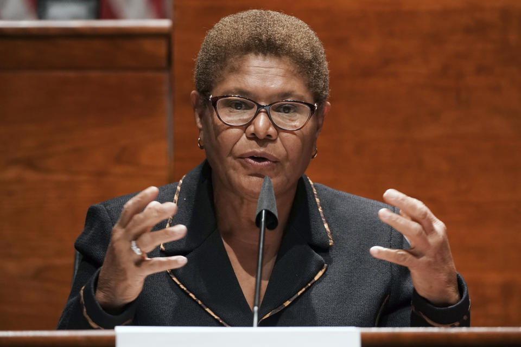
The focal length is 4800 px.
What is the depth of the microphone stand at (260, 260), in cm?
531.7
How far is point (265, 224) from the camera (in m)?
5.359
